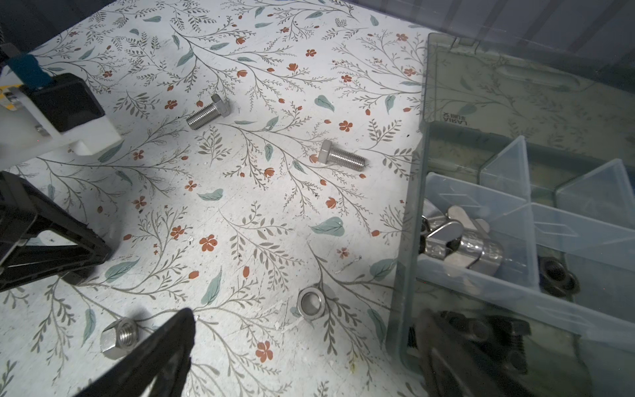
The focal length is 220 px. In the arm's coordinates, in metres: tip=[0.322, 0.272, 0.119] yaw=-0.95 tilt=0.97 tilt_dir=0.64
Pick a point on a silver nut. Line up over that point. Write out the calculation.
Silver nut: pixel (120, 335)
Spot straight below the gripper: (306, 322)
Error right in the picture ≈ -0.144 m
Error up in the picture ≈ -0.007 m
Picture right, in the arm's axes = (cos(yaw), sin(yaw)) = (cos(-0.95), sin(-0.95)) = (0.582, -0.813)
Picture up, in the arm's axes = (-sin(yaw), cos(yaw)) = (0.813, 0.582)
Move = error right × picture right + error up × picture up = -0.144 × (0.582, -0.813) + (-0.007) × (0.813, 0.582) = (-0.089, 0.113) m
Target = tip + move = (0.322, 0.272) + (-0.089, 0.113) = (0.233, 0.385) m
Distance to move = √((-0.089)² + 0.113²) = 0.144 m
Lined up before the move (within 0.02 m)? 0.144 ≥ 0.02, so no
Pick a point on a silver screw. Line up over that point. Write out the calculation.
Silver screw: pixel (333, 154)
Spot straight below the gripper: (306, 322)
Error right in the picture ≈ 0.030 m
Error up in the picture ≈ 0.149 m
Picture right, in the arm's axes = (cos(yaw), sin(yaw)) = (cos(-0.95), sin(-0.95)) = (0.582, -0.813)
Picture up, in the arm's axes = (-sin(yaw), cos(yaw)) = (0.813, 0.582)
Move = error right × picture right + error up × picture up = 0.030 × (0.582, -0.813) + 0.149 × (0.813, 0.582) = (0.139, 0.062) m
Target = tip + move = (0.322, 0.272) + (0.139, 0.062) = (0.461, 0.334) m
Distance to move = √(0.139² + 0.062²) = 0.152 m
Lined up before the move (within 0.02 m)? 0.152 ≥ 0.02, so no
